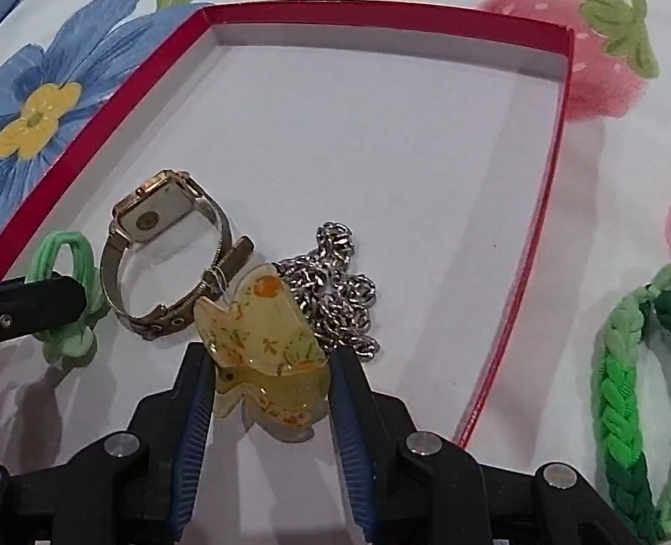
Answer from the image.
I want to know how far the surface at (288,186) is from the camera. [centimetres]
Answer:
18.5 cm
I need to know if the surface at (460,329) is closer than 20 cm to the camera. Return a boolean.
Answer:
True
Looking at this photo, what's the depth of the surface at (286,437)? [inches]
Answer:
5.3 in
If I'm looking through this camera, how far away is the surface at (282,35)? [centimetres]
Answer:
23.2 cm
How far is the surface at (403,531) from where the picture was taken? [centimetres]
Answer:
6.9 cm
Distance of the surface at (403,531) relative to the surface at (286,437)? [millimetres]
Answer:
71 mm
